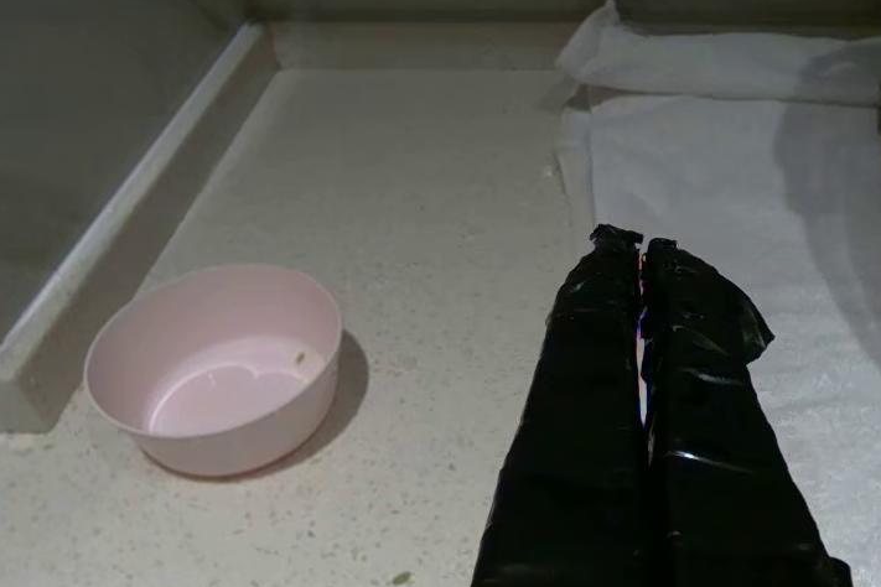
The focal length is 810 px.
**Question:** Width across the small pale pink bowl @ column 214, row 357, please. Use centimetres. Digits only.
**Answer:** 11.3

